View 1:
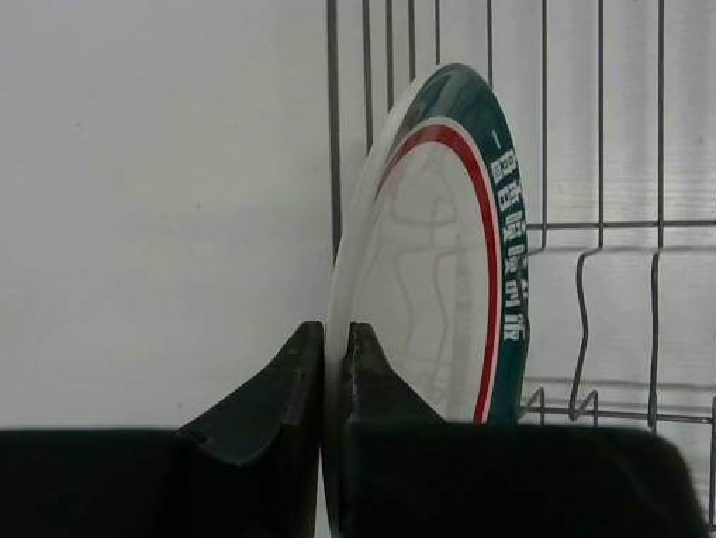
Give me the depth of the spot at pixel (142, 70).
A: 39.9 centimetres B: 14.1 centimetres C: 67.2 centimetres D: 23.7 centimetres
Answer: A
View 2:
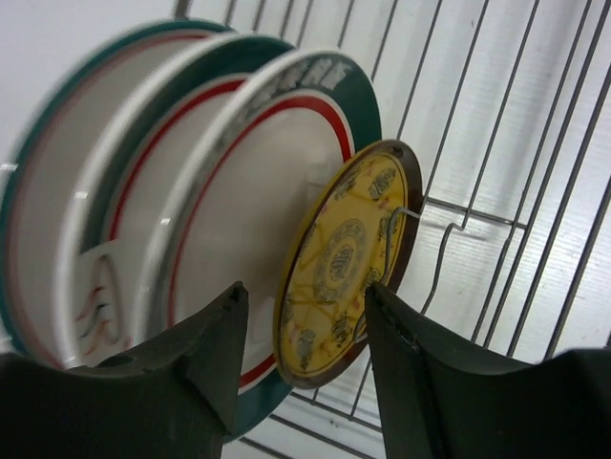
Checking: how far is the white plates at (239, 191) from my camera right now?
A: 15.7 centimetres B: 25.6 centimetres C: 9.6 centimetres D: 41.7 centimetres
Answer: A
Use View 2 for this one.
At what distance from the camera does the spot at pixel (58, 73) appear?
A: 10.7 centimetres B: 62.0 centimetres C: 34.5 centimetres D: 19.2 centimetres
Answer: C
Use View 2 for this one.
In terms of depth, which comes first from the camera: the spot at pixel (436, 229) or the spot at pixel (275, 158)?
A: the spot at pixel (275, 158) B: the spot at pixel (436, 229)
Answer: A
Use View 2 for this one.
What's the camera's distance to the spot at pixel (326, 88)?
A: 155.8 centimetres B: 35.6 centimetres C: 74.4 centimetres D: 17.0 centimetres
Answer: D
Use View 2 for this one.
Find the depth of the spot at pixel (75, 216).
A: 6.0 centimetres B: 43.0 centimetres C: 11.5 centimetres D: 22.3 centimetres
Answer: C
